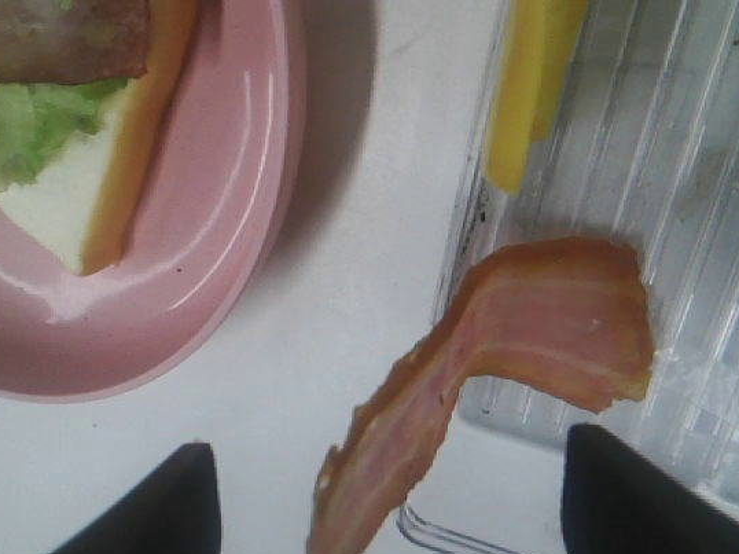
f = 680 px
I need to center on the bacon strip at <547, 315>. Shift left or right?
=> right
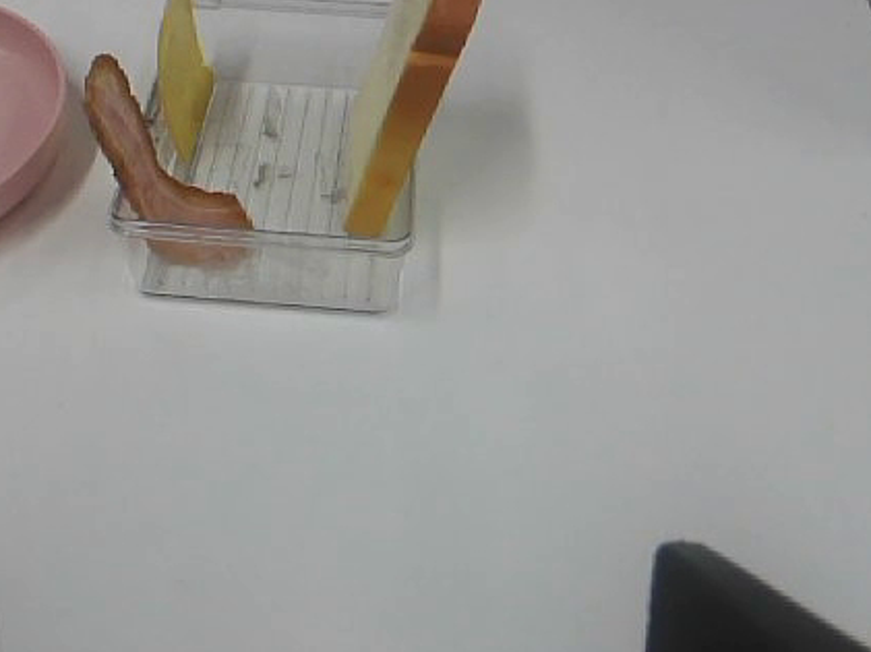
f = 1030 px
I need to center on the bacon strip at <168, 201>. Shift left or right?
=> left
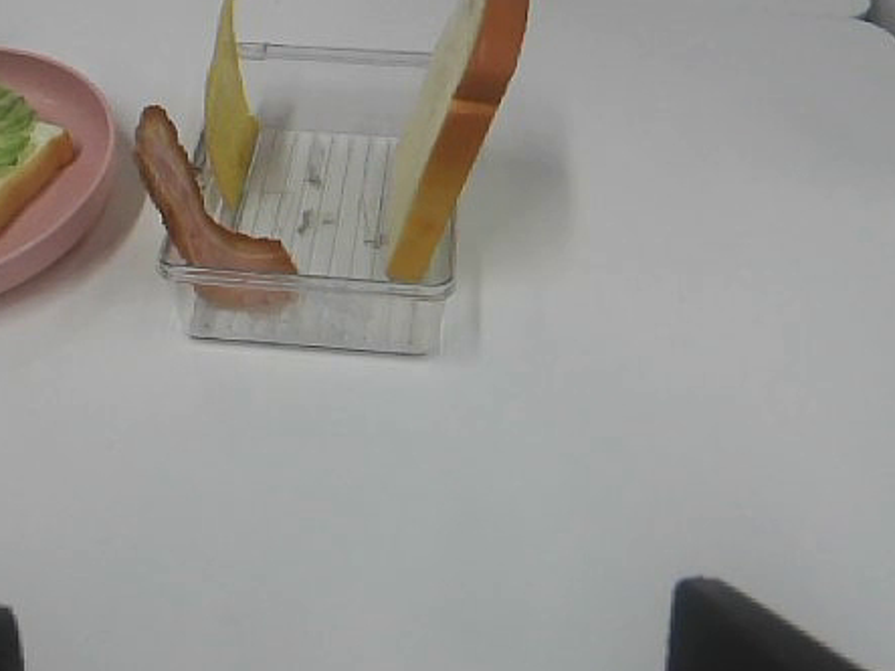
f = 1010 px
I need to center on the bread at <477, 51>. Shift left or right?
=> right
